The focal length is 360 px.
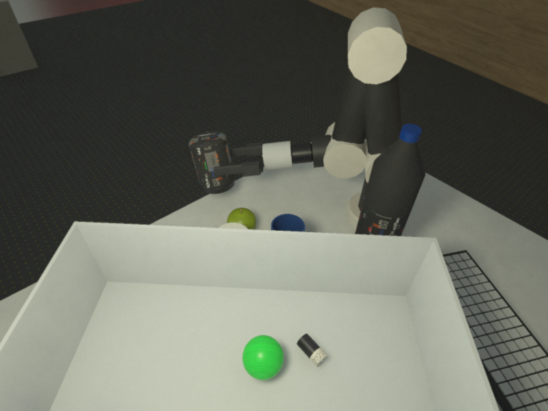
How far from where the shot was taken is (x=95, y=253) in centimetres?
65.1

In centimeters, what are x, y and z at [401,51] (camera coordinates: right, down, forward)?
(19.3, -23.3, 54.4)

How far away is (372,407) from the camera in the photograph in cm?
55.8

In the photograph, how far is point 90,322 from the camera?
0.650m

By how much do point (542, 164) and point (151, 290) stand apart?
2.336 m

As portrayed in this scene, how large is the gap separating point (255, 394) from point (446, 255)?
47.7cm

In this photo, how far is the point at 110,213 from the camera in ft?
5.790

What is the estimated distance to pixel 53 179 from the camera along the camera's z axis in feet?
6.357

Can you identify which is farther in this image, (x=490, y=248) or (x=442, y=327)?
(x=490, y=248)

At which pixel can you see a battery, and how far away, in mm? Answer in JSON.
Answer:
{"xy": [312, 350], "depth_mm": 596}

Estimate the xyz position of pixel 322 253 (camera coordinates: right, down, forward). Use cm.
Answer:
(8.3, 8.3, 62.2)

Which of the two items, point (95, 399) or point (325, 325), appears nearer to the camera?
point (95, 399)

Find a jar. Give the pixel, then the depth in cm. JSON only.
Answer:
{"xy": [209, 157], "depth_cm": 75.8}

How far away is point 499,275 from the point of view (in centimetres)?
74.3

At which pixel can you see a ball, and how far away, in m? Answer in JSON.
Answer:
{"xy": [262, 357], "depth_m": 0.547}

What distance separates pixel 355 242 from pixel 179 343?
35.1 cm

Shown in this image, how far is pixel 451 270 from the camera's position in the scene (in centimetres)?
72.9

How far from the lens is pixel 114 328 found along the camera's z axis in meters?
0.644

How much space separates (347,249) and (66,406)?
50.5 cm

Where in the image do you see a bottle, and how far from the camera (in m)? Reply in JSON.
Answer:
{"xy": [392, 186], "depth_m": 0.594}
